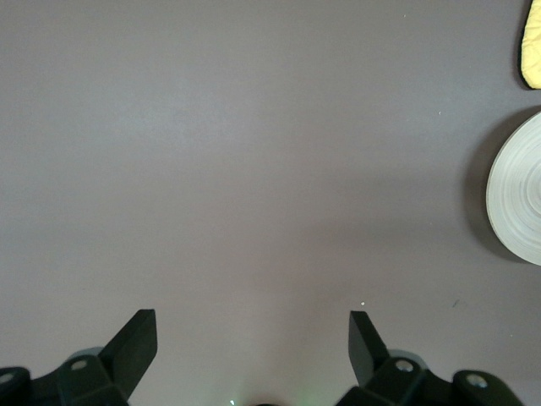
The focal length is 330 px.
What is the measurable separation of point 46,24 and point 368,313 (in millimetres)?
817

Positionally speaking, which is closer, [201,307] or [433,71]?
[433,71]

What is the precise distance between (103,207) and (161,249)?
0.139m

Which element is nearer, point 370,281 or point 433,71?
point 433,71

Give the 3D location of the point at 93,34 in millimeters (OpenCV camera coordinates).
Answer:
(-324, -310, 585)

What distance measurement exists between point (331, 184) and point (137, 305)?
47.0 cm

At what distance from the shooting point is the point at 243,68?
1.930 feet

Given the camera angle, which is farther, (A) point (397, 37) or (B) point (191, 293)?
(B) point (191, 293)

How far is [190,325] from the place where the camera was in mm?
686

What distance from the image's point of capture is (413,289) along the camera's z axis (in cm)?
65.8

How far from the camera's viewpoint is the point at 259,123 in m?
0.605

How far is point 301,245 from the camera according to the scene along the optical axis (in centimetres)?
64.6

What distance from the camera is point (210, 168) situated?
0.623 meters

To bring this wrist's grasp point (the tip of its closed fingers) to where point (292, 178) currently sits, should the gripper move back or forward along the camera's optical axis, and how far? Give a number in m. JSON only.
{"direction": "forward", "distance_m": 0.458}

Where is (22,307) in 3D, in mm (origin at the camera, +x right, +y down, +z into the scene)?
(-532, 214, 689)

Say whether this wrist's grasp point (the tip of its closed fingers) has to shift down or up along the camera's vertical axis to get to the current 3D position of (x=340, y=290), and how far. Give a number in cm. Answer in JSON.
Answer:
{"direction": "down", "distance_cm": 10.7}

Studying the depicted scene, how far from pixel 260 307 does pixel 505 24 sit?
0.683 meters

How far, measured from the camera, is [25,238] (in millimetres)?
660

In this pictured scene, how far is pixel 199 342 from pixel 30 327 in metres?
0.368

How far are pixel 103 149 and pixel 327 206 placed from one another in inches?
17.43

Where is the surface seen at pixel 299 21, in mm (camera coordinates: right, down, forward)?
(46, -325, 571)

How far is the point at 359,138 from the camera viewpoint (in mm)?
606

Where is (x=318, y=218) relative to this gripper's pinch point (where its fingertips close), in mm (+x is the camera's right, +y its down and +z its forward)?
(98, -39, 471)

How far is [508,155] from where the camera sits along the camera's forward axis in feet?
1.902

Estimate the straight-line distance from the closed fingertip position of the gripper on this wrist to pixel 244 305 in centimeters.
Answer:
53.1
